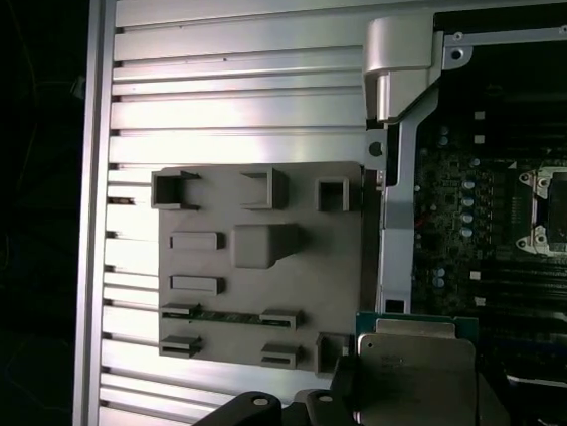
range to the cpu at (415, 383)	11.9 centimeters
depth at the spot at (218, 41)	34.2 centimeters
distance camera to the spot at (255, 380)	33.4 centimeters
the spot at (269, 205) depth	30.5 centimeters
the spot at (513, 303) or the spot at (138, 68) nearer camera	the spot at (513, 303)
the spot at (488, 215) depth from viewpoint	29.6 centimeters
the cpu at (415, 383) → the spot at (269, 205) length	20.0 centimeters
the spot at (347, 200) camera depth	29.6 centimeters
